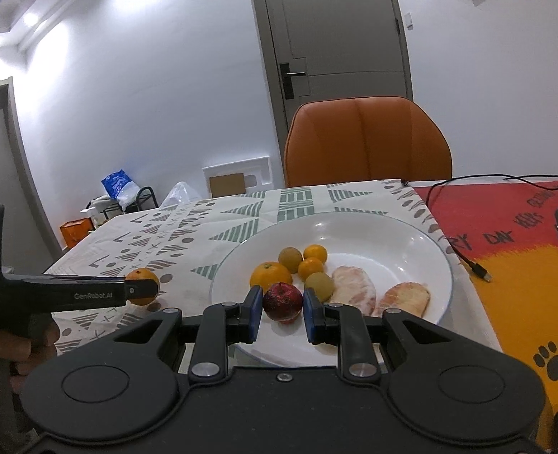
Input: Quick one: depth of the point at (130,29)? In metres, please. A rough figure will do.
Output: 1.31 metres
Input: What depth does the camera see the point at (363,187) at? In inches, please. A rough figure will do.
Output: 18 inches
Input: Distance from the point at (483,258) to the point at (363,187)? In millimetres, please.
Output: 256 millimetres
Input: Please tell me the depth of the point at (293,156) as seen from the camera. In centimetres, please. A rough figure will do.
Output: 66 centimetres
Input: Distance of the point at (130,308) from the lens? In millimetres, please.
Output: 267 millimetres
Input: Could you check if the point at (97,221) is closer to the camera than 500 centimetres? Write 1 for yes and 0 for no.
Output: 1
